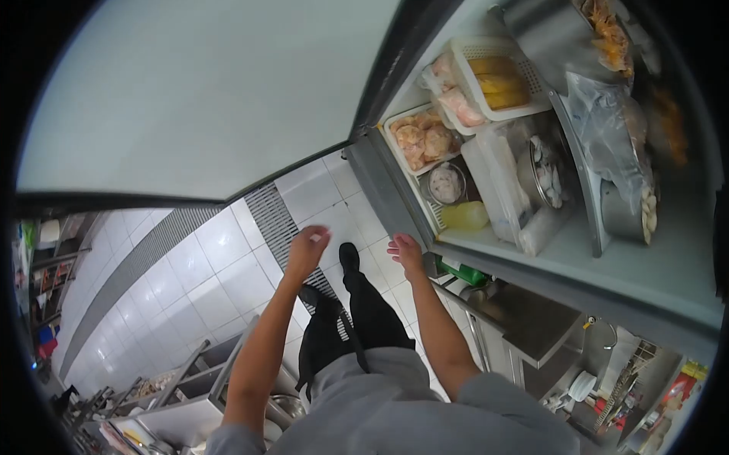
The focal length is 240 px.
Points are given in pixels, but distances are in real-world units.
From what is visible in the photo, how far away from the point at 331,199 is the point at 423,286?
86.2 centimetres

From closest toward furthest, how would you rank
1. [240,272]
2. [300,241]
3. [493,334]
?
[300,241], [493,334], [240,272]

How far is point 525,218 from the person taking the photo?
401 millimetres

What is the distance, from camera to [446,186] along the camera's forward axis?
69.0 cm

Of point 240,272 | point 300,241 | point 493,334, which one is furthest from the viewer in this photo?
point 240,272

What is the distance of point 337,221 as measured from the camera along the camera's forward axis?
4.206 feet

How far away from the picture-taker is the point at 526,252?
0.376 meters

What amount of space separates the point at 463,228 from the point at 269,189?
1.031 meters

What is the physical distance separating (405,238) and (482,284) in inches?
20.71

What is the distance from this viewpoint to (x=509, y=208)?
382 millimetres

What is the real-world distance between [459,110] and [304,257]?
40.2 cm

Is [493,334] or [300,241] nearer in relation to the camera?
[300,241]

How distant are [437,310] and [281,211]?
1025 millimetres

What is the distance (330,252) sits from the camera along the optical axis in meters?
1.286

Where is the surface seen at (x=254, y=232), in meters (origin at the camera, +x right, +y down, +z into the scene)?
(-0.610, 0.018, 1.205)

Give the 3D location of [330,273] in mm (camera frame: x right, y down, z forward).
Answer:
(-186, 251, 1274)

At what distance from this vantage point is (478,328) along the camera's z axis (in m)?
0.971

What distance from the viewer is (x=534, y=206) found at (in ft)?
1.328

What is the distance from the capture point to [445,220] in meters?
0.775

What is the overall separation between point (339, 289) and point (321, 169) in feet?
2.205

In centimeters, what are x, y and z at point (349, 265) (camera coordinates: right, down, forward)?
(-8.3, 20.3, 125.2)

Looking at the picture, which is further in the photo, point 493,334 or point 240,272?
point 240,272
